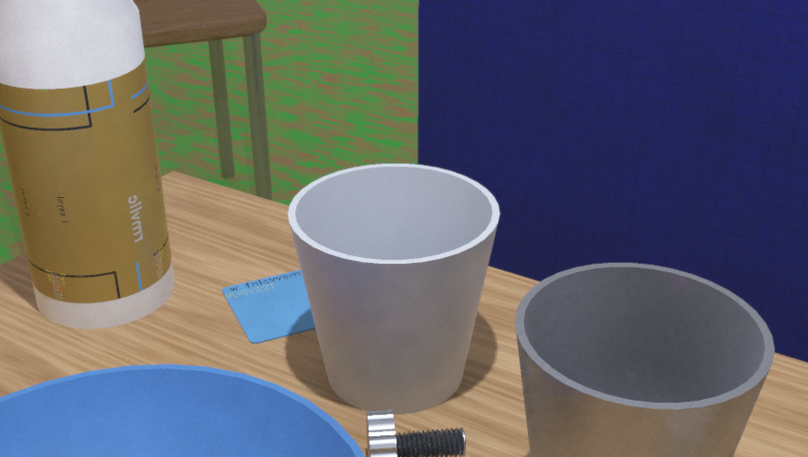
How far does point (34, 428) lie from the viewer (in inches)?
15.47

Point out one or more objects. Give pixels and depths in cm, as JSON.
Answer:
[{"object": "cup", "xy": [393, 306], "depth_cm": 40.7}]

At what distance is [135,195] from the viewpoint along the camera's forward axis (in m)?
0.48

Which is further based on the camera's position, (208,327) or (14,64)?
(208,327)

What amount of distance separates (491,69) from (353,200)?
444 millimetres

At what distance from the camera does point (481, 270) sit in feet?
1.39

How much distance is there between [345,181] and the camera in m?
0.46

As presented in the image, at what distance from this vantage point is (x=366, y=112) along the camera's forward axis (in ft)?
8.05

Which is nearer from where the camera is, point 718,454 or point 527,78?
point 718,454

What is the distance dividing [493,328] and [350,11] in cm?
274.1

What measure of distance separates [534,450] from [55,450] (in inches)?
7.16

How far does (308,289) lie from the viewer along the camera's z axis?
0.43 metres

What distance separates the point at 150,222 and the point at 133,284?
0.03 m

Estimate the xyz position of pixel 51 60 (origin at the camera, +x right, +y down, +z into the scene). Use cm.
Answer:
(-14.9, -7.1, 43.6)

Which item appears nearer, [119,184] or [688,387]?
[688,387]

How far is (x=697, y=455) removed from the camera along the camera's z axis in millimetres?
328

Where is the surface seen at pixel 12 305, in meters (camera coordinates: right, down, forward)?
(-0.198, 0.039, 0.522)

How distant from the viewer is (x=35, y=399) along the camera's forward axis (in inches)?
15.53
